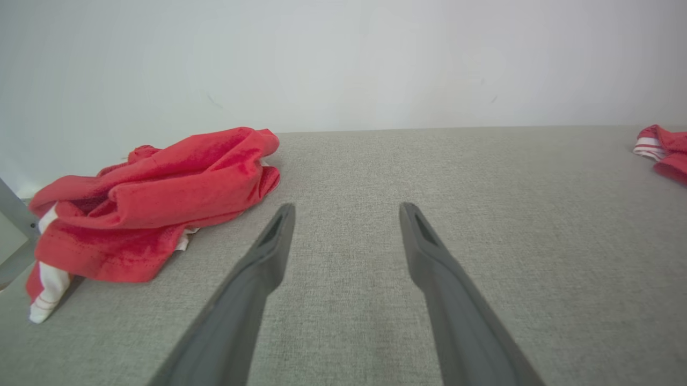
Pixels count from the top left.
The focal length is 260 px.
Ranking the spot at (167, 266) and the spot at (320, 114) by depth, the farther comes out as the spot at (320, 114).
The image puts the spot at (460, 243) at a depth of 196 millimeters.
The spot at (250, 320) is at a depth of 70 millimeters.
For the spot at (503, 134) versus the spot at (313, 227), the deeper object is the spot at (503, 134).
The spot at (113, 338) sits 162 millimeters from the camera.
